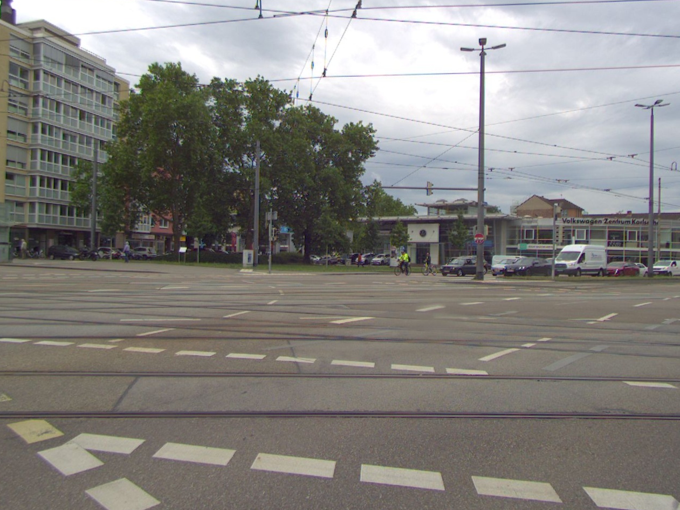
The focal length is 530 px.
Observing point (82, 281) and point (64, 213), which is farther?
point (64, 213)

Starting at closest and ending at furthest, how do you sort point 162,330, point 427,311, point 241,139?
point 162,330
point 427,311
point 241,139

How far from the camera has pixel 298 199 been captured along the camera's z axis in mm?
59147

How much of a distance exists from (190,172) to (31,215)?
1807cm

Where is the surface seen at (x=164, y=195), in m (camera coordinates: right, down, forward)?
(-18.35, -5.97, 54.08)

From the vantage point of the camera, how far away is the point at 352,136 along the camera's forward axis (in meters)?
63.8

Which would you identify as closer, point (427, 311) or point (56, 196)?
point (427, 311)

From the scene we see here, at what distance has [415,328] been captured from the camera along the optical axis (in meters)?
9.44

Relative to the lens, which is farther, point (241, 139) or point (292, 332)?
point (241, 139)

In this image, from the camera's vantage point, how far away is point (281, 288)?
1807 centimetres

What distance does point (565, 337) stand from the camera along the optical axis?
29.5ft

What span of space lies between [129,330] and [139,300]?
15.6 ft

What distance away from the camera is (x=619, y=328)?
1047 centimetres

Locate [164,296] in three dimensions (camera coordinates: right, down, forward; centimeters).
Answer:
(-468, 106, 1383)

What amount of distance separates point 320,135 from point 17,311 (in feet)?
196

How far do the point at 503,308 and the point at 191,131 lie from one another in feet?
137

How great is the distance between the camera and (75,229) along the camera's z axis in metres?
60.9

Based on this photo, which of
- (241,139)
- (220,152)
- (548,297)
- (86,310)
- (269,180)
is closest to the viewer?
(86,310)

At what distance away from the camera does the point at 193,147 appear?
4893cm

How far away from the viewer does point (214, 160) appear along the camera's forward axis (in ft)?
171

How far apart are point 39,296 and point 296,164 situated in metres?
43.1

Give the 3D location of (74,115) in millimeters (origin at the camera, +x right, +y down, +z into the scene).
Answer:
(-30391, -15362, 58318)

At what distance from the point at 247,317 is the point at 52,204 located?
5484cm
